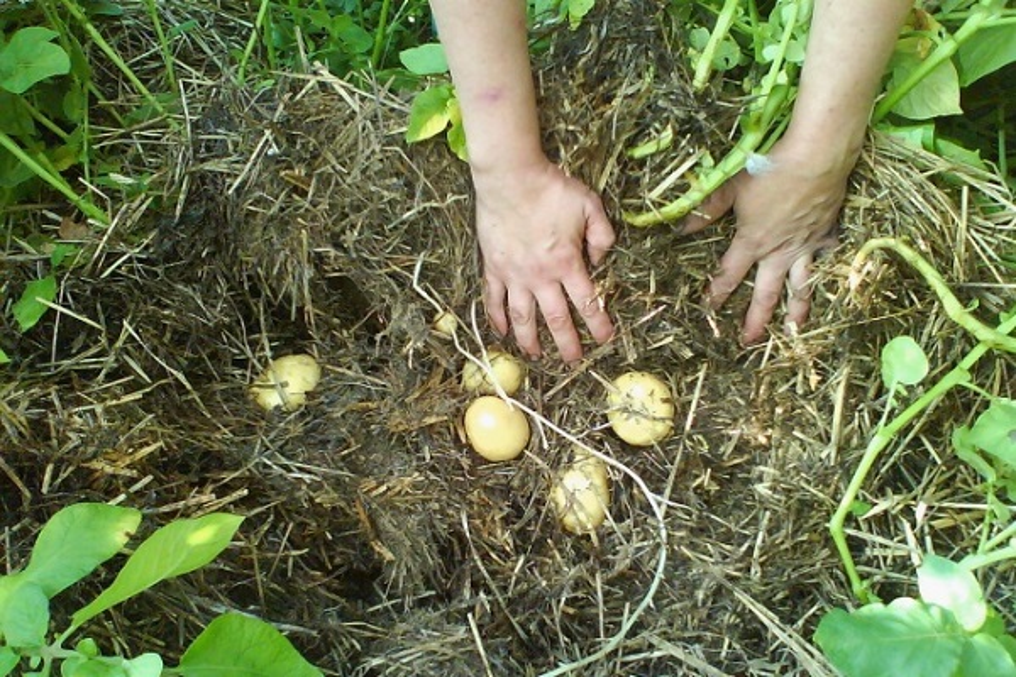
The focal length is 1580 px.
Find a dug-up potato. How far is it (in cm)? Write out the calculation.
Position in the image: (581, 493)
Edge pixels: (576, 532), (588, 452)
Size in the image = √((588 − 576)² + (532 − 452)²) = 81 px
Actual size ≈ 6.2 cm
Depth = focal length × actual size ÷ size in the image = 1580 × 6.2 ÷ 81 = 120.9 cm
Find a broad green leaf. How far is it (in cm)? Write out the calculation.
Position in the image: (166, 559)
Edge pixels: (71, 618), (236, 515)
Size in the image = √((236 − 71)² + (618 − 515)²) = 195 px
Actual size ≈ 12.2 cm
Depth = focal length × actual size ÷ size in the image = 1580 × 12.2 ÷ 195 = 98.9 cm
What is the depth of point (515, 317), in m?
1.227
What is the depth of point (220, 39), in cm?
143.1
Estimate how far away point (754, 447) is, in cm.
122.0
